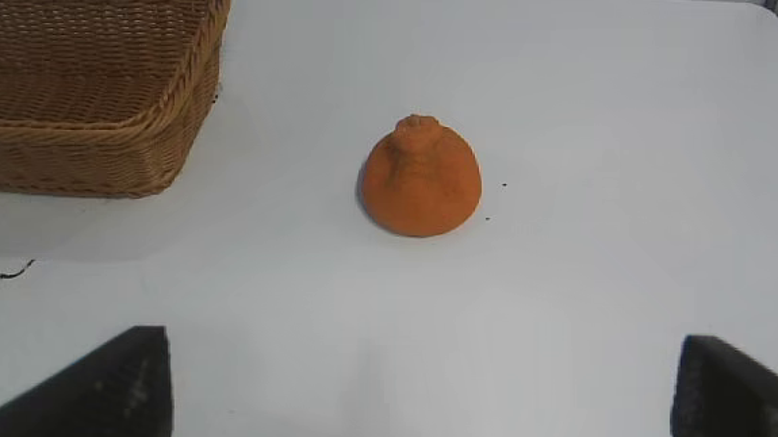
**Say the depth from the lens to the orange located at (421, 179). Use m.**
0.448

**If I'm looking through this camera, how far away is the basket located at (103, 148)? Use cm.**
43.2

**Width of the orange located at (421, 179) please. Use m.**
0.083

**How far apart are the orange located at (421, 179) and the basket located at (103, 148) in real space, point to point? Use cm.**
19.8

